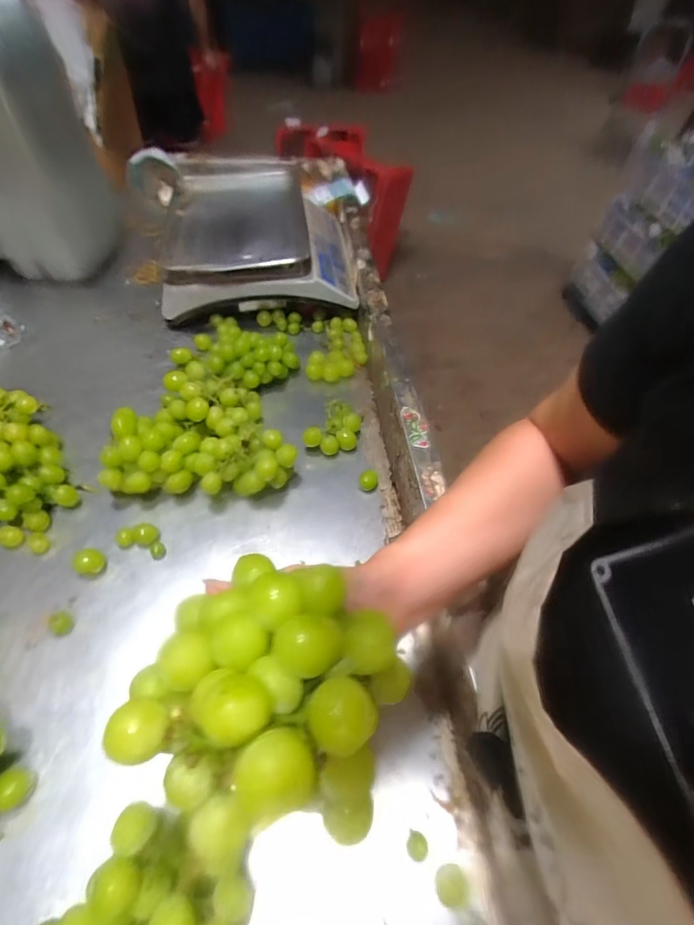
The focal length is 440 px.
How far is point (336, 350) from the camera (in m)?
0.711
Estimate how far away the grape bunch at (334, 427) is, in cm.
60.4
